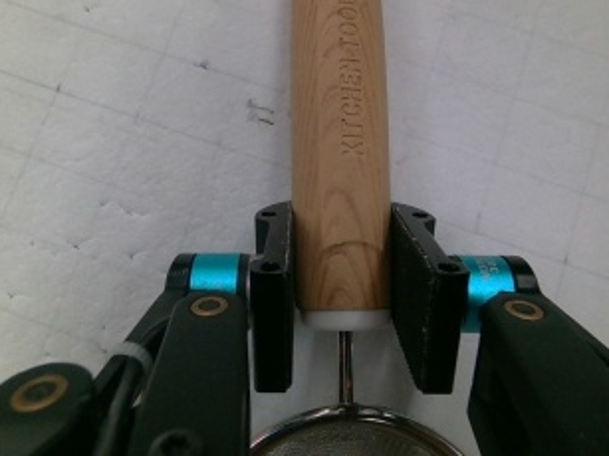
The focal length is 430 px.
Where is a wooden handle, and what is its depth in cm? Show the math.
Pixel: (338, 90)
Edges: (292, 145), (387, 145)
Size in pixels = 387 - 292 = 95 px
True size ≈ 1.9 cm
Distance = focal length × true size / size in pixels = 430 × 1.9 / 95 = 8.6 cm
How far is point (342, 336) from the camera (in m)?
0.09
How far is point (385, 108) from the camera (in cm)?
9.0
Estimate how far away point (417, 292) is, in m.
0.07
